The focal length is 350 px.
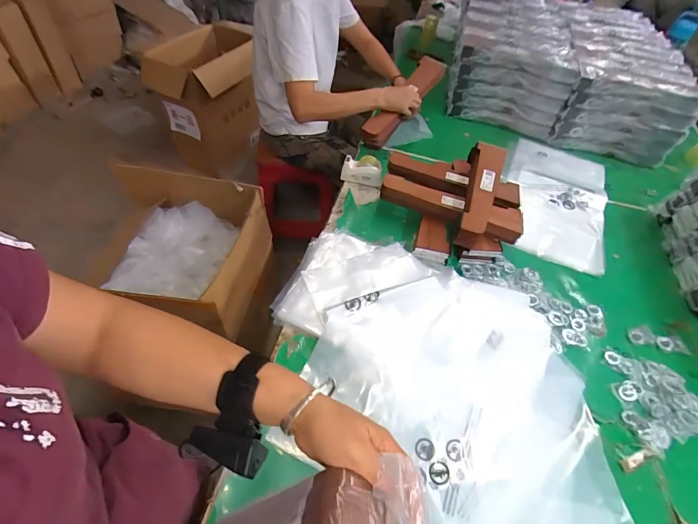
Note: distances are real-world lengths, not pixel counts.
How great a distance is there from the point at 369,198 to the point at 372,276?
297 millimetres

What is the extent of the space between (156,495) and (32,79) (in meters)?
2.187

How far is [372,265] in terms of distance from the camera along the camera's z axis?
83.2 cm

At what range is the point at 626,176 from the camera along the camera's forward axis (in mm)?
1180

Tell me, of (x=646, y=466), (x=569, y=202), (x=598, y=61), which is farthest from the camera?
(x=598, y=61)

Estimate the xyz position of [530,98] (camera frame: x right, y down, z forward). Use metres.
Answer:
(0.626, -0.566, 1.217)

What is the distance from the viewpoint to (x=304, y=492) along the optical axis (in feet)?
0.991

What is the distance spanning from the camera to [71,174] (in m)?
1.718

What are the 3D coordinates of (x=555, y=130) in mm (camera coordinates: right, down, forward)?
(720, -458, 1227)

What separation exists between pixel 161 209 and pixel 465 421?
919 millimetres

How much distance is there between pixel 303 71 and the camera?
919 millimetres

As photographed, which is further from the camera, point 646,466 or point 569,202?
point 569,202

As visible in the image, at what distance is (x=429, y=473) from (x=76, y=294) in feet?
1.852

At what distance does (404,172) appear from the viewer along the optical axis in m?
0.957

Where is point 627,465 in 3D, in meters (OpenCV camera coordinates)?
(0.491, 0.358, 0.622)

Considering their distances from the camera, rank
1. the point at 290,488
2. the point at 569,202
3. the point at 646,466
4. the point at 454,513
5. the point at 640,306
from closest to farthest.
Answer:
the point at 290,488, the point at 454,513, the point at 646,466, the point at 640,306, the point at 569,202

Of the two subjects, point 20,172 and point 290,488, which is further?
point 20,172

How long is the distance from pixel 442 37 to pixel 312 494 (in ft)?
6.764

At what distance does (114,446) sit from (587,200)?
4.070ft

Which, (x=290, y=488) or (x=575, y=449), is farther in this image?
(x=575, y=449)

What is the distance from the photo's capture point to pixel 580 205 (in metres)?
1.038

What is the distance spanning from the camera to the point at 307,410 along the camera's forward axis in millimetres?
318

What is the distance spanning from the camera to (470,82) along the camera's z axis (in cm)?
124.6
